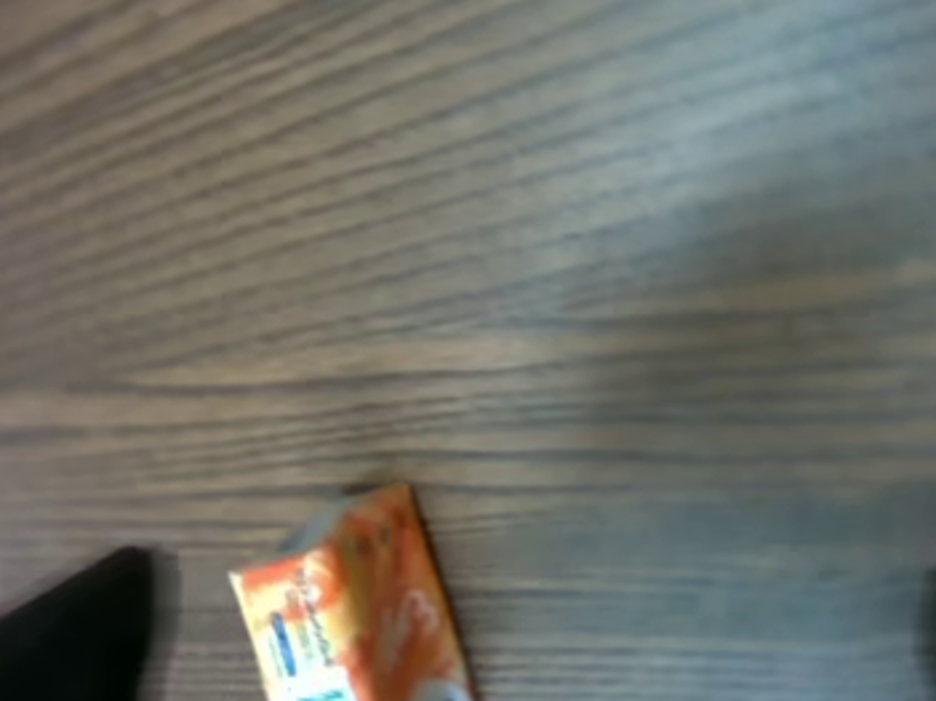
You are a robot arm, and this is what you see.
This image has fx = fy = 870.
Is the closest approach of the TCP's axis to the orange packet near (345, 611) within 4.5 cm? No
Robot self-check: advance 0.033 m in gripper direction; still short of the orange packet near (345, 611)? Yes
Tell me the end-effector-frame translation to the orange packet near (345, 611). Left by 4.7 cm / down by 7.5 cm / forward by 7.1 cm
